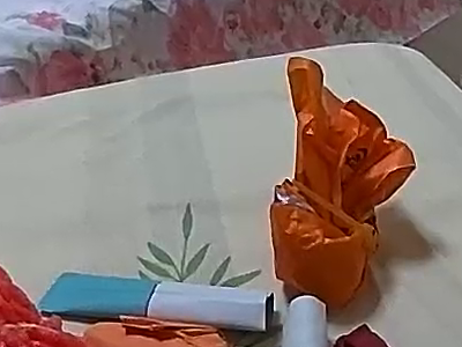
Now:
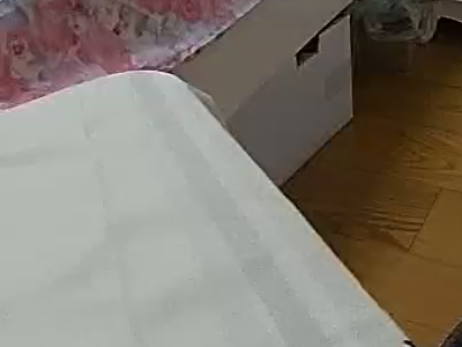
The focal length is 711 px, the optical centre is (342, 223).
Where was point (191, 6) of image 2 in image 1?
[383, 14]
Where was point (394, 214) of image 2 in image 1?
out of view
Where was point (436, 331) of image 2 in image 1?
out of view
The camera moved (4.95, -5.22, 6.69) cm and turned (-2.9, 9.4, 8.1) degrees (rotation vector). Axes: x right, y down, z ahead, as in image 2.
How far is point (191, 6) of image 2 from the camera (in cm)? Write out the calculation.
Same point in image 1: (383, 14)
Lens distortion: too large to triangulate
Estimated depth ≈ 85.0 cm
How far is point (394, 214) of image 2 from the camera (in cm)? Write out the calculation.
Same point in image 1: out of view, so can't triangulate
Estimated depth ≈ 125.3 cm
